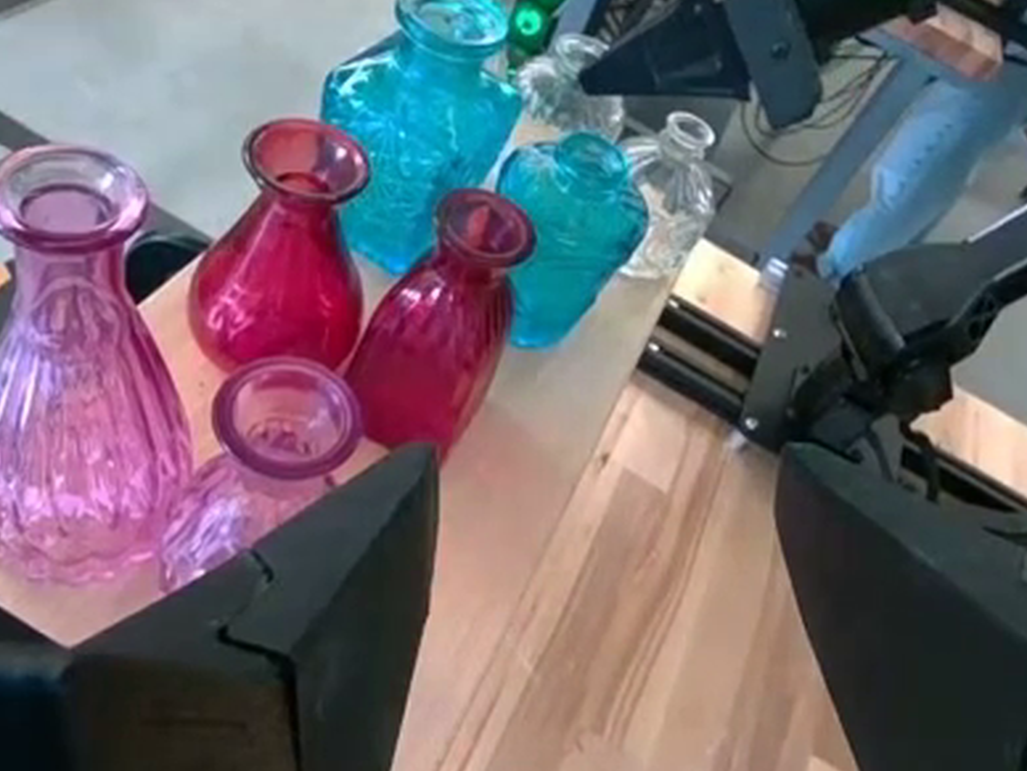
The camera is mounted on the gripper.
To put a marker next to the pink vase at (75, 449) on the side farthest from the ribbed red vase at (422, 369), should it go on the right or left of the pink vase at (75, 449) in the photo?
left

Would a gripper entering from the right border of the photo reach the pink vase at (75, 449) sooner than one entering from the left border?
no

Scrolling through this picture from its lower end, which of the blue vase at (416, 102) or the ribbed red vase at (422, 369) do you come across first?
the ribbed red vase

